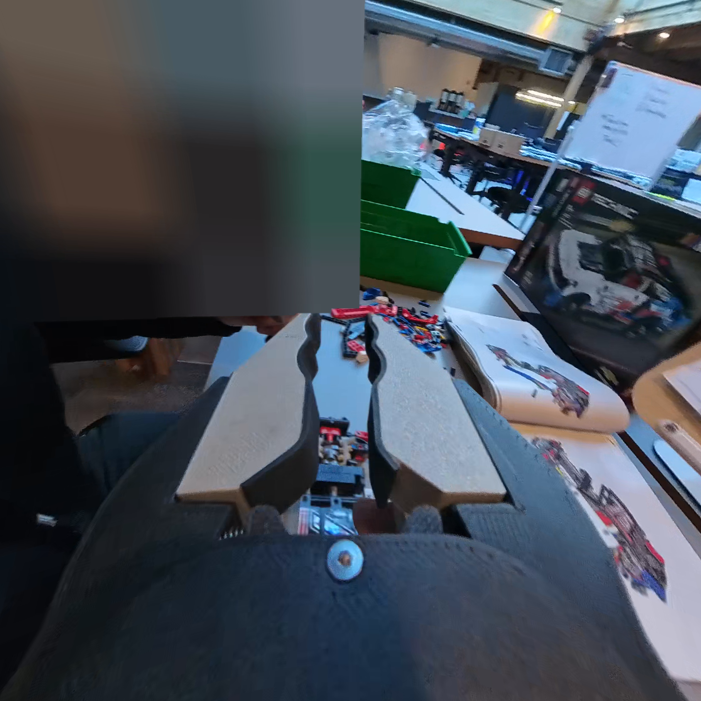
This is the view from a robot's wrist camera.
Q: Give me the depth of the surface at (490, 274). Use a full sentence.
A: The camera sees the surface at (490, 274) at a depth of 0.838m.
Q: What's the distance from my viewpoint to the surface at (169, 364)? Use a full sentence.
A: The depth at the surface at (169, 364) is 1.198m.
Q: How far is the surface at (402, 495) located from the surface at (490, 274)? Use a full sentence.
A: The distance separating the surface at (402, 495) and the surface at (490, 274) is roughly 0.880m.
Q: quick q: the surface at (478, 164) farther from cam than the surface at (257, 443)? Return a boolean.
A: True
Q: Need the farther of the surface at (556, 272) and the surface at (674, 202) from the camera. Use a full sentence.
A: Comparing the surface at (674, 202) and the surface at (556, 272), the more distant object is the surface at (556, 272).
